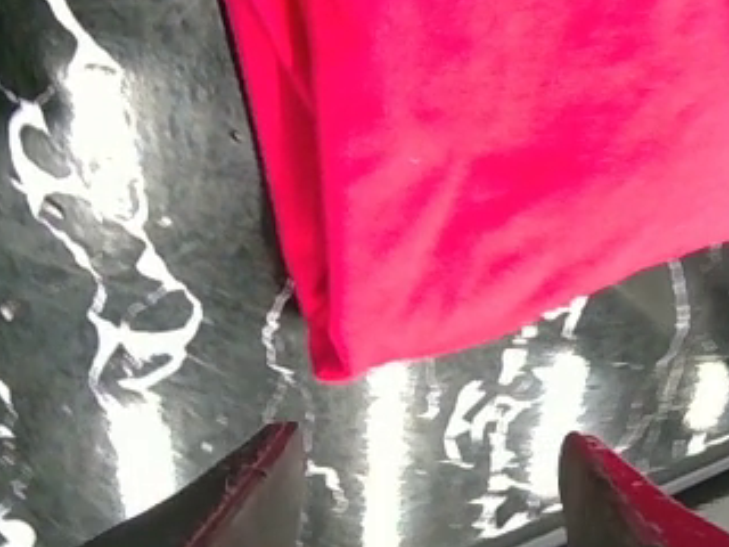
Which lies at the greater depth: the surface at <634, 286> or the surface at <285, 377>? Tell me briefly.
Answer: The surface at <634, 286>, I'd say.
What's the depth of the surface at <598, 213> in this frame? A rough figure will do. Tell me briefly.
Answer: Around 22 cm.
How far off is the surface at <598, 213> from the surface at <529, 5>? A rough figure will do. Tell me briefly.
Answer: Straight line: 6 cm.
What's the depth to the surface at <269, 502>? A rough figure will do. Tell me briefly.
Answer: 12 cm from the camera.
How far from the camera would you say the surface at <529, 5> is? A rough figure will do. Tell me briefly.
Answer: Around 20 cm.
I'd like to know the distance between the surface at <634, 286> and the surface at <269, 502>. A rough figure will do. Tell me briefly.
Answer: About 22 cm apart.
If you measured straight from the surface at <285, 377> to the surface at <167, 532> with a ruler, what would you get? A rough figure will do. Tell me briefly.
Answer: 16 cm
